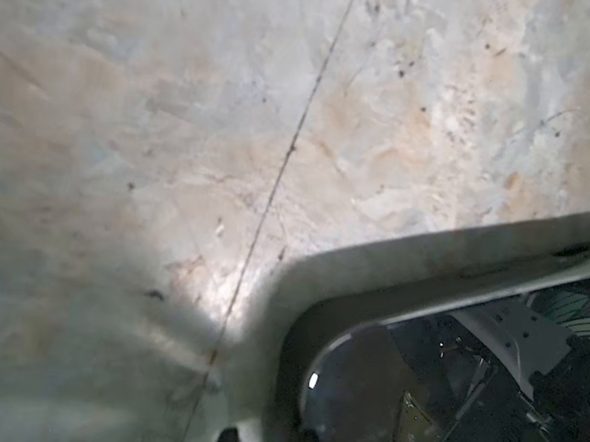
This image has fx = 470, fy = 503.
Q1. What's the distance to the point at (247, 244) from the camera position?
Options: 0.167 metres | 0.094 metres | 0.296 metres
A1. 0.094 metres

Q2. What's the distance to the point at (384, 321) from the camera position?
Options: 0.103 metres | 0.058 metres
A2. 0.103 metres

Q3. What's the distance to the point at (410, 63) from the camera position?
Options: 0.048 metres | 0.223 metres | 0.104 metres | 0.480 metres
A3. 0.104 metres

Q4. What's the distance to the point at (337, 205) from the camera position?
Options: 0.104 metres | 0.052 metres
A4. 0.104 metres

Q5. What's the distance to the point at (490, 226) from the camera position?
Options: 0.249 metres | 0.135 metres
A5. 0.135 metres

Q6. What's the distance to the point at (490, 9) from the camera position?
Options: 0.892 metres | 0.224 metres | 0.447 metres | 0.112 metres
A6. 0.112 metres

